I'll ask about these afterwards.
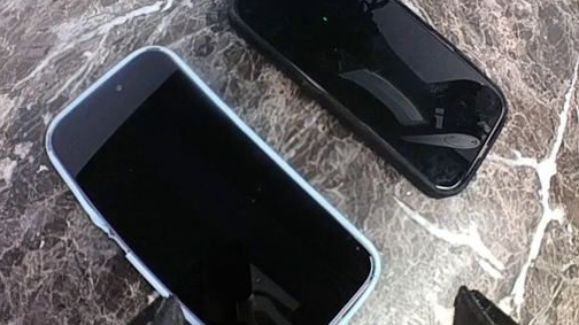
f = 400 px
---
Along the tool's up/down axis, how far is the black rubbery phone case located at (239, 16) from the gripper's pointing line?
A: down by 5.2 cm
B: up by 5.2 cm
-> B
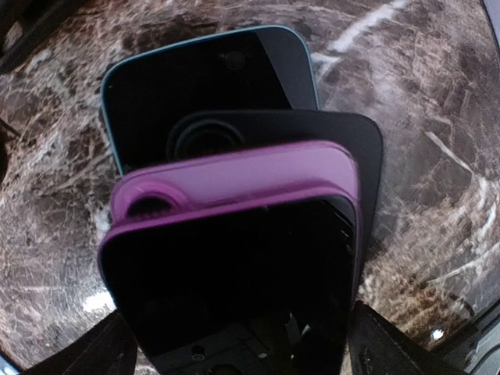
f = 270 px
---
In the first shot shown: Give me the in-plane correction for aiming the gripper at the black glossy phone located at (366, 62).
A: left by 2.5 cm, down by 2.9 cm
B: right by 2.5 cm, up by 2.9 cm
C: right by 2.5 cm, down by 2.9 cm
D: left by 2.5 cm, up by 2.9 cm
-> B
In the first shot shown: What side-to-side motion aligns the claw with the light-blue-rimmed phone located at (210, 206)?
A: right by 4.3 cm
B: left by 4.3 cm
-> B
